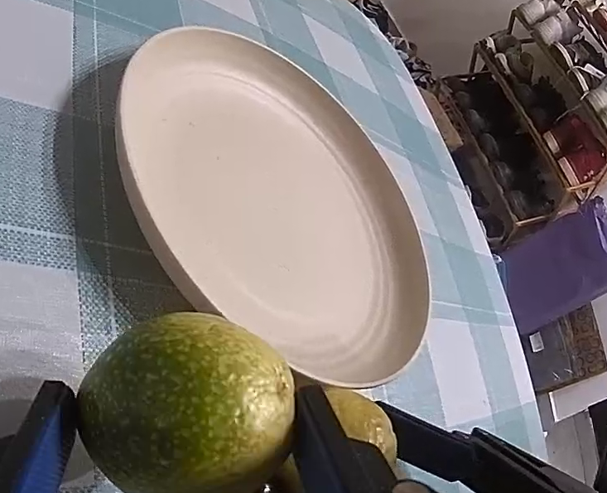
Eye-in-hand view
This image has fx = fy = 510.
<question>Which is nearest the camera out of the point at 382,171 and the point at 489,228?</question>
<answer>the point at 382,171</answer>
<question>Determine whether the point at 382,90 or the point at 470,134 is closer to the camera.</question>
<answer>the point at 382,90</answer>
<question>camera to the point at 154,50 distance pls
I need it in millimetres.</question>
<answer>218 mm</answer>
